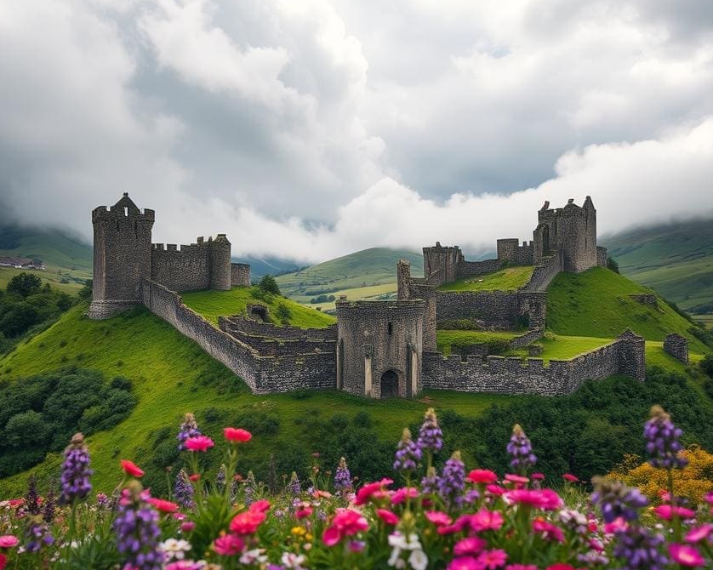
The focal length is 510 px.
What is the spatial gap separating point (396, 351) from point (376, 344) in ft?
4.46

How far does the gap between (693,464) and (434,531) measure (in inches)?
904

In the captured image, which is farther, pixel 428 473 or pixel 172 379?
pixel 172 379

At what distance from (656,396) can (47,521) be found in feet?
117

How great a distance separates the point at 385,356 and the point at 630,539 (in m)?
27.4

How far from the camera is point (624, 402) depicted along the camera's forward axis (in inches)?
1268

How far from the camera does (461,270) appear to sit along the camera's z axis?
58429 mm

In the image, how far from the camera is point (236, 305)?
5018cm

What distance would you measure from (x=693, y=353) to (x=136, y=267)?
5203 centimetres

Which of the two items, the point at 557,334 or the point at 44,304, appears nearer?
the point at 557,334

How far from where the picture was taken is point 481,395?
31.5 meters

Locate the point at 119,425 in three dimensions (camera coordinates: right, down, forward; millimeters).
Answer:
(-14252, 8475, 30758)

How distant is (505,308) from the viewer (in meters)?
45.9

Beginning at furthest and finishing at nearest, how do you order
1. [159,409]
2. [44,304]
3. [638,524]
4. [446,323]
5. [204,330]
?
[44,304]
[446,323]
[204,330]
[159,409]
[638,524]

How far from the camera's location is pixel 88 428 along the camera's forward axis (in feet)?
103

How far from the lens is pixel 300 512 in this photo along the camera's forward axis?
4.99 m

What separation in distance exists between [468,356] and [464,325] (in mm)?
11405

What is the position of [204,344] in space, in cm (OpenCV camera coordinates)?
(-1116, 436, 3759)

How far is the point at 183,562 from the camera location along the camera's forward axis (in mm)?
3853

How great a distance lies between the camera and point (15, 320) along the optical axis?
5870cm

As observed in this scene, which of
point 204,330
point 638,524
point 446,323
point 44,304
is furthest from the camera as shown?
point 44,304

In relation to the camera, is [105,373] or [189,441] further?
[105,373]

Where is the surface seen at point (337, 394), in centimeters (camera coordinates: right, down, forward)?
(-115, 654, 3077)
